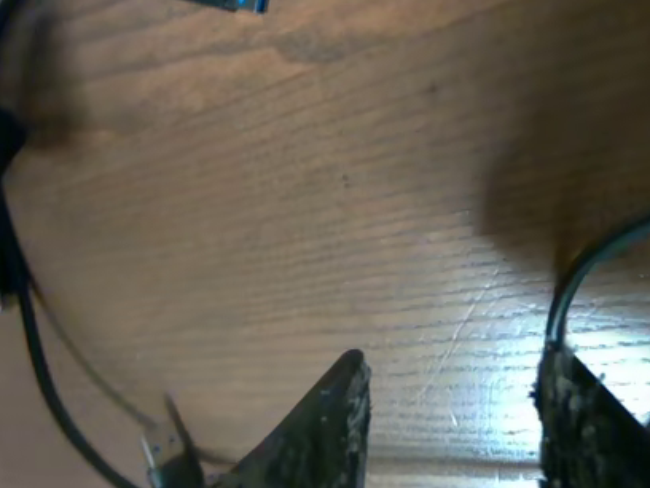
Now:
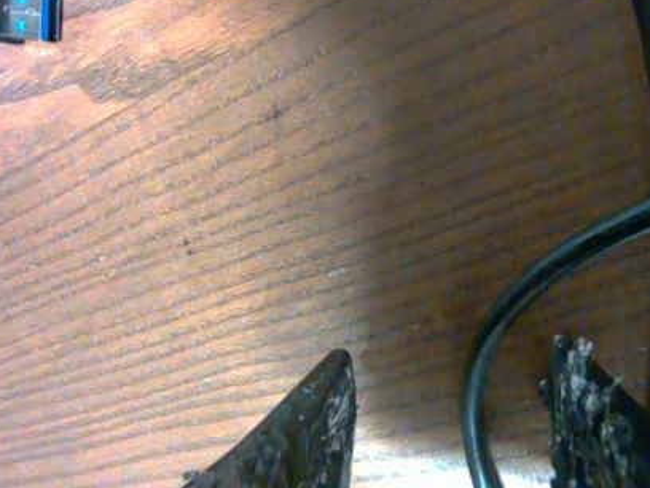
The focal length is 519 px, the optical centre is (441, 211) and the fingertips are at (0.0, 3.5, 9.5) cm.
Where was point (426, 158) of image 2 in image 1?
[546, 138]
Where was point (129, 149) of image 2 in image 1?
[310, 101]
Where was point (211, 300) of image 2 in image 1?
[359, 224]
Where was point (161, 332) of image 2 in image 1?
[315, 243]
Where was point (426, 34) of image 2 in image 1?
[559, 45]
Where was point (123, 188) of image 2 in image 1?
[300, 131]
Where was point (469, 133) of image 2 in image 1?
[581, 123]
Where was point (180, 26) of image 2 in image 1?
[364, 13]
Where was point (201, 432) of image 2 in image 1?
[336, 322]
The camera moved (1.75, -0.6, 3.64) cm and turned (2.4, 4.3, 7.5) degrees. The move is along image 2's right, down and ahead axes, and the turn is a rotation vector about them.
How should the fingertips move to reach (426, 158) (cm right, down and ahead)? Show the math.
In image 1: (546, 138)
Lens distortion: small
With the camera's turn undone = (546, 138) rotated by (-2.4, -4.3, -7.5) degrees = (497, 150)
Shift in x = 497 - 426 = 71 px
Pixels from centre = 497 - 441 = 56 px
Depth = (focal length * move right - pixels from centre * move ahead) / shift = (519 * 1.75 - 56 * 3.64) / 71 = (908.25 - 203.84) / 71 = 704.41 / 71 = 9.9 cm
Right of the camera = (x - centre x) * depth / focal length = (426 - 441) * 9.9 / 519 = -0.3 cm
Down from the camera = (y - centre y) * depth / focal length = (158 - 211) * 9.9 / 519 = -1.0 cm
From the fingertips = (right, down, depth) - fingertips = (-0.3, -1.0, 9.9) - (0.0, 3.5, 9.5) = (-0.3, -4.5, 0.4) cm
If I closed now, would that point be between the fingertips? no
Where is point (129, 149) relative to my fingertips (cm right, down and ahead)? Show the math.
In image 1: (310, 101)
Lens distortion: small
With the camera's turn undone = (310, 101) rotated by (-2.4, -4.3, -7.5) degrees = (257, 142)
Shift in x = 257 - 129 = 128 px
Pixels from centre = 257 - 441 = -184 px
Depth = (focal length * move right - pixels from centre * move ahead) / shift = (519 * 1.75 - (-184) * 3.64) / 128 = (908.25 - (-669.76)) / 128 = 1578.01 / 128 = 12.3 cm
Right of the camera = (x - centre x) * depth / focal length = (129 - 441) * 12.3 / 519 = -7.4 cm
Down from the camera = (y - centre y) * depth / focal length = (149 - 211) * 12.3 / 519 = -1.5 cm
From the fingertips = (right, down, depth) - fingertips = (-7.4, -1.5, 12.3) - (0.0, 3.5, 9.5) = (-7.4, -5.0, 2.8) cm
If I closed now, would that point be between the fingertips? no
